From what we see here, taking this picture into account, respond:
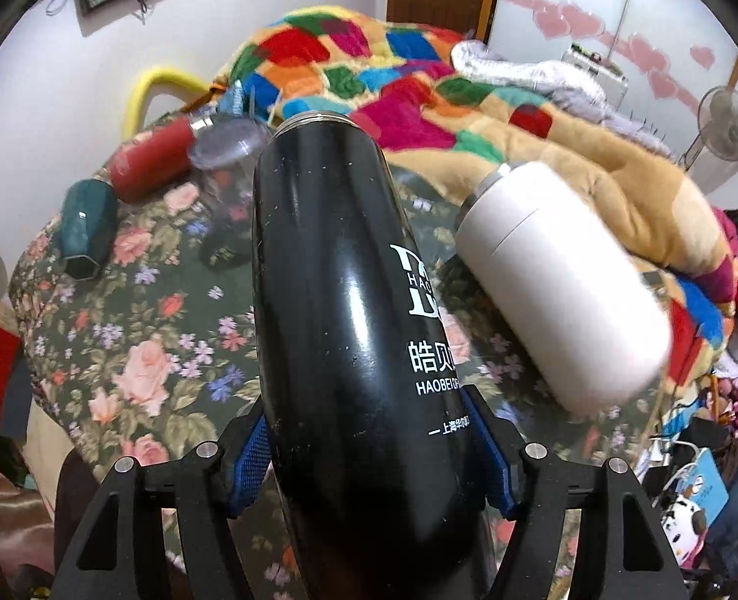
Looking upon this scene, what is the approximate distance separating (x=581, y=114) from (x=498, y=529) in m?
0.663

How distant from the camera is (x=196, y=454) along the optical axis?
67 mm

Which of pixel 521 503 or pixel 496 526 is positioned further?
pixel 496 526

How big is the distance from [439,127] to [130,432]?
561 mm

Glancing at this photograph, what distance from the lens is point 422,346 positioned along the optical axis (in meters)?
0.078

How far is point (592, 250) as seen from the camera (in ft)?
0.380

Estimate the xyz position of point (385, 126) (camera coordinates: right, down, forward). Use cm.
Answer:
(2.5, -26.1, 40.4)

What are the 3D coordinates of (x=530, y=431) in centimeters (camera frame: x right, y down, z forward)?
(9.9, 7.9, 15.4)

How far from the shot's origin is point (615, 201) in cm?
33.5

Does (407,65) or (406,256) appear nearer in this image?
(406,256)

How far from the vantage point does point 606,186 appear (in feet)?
1.114

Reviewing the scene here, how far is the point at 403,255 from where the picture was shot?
3.53 inches

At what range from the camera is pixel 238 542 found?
0.124m

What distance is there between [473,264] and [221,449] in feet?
0.506

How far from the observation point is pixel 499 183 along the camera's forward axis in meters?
0.140

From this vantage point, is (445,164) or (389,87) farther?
(389,87)

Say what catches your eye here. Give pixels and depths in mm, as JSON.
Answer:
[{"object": "white flask", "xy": [559, 293], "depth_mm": 123}, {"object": "black flask cup", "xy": [347, 303], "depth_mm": 77}]
